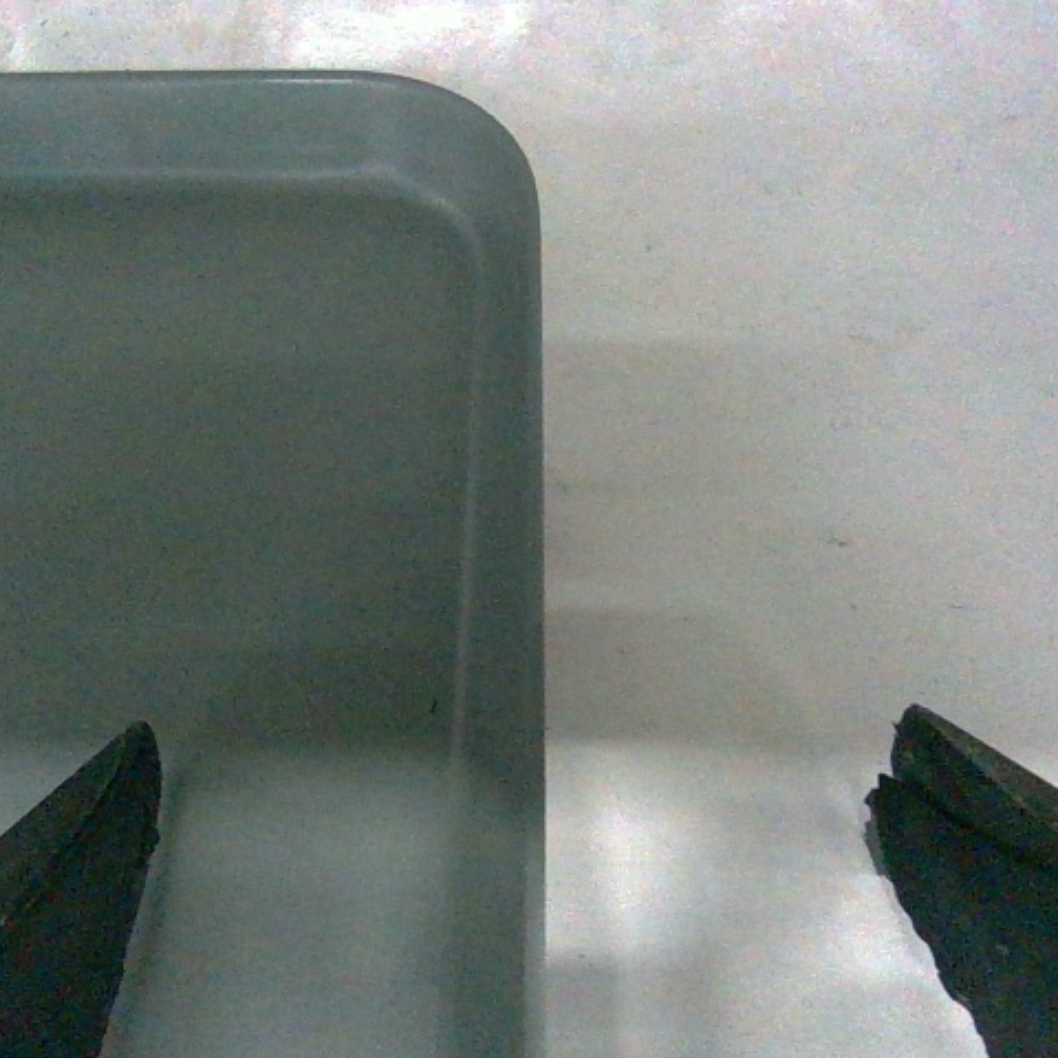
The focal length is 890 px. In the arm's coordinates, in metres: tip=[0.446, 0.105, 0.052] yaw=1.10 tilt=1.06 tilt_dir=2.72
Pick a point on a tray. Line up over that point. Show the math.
Tray: at (126, 384)
Spot straight below the gripper: (514, 742)
Gap right in the picture ≈ -0.060 m
Gap up in the picture ≈ 0.061 m
Picture right, in the arm's axes = (cos(yaw), sin(yaw)) = (cos(1.10), sin(1.10)) = (0.454, 0.891)
Picture up, in the arm's axes = (-sin(yaw), cos(yaw)) = (-0.891, 0.454)
Move = gap right × picture right + gap up × picture up = -0.060 × (0.454, 0.891) + 0.061 × (-0.891, 0.454) = (-0.082, -0.026) m
New position = tip + move = (0.446, 0.105) + (-0.082, -0.026) = (0.364, 0.079) m
Distance to move = √((-0.082)² + (-0.026)²) = 0.086 m
Lined up before moving (within 0.02 m)? 0.086 ≥ 0.02, so no
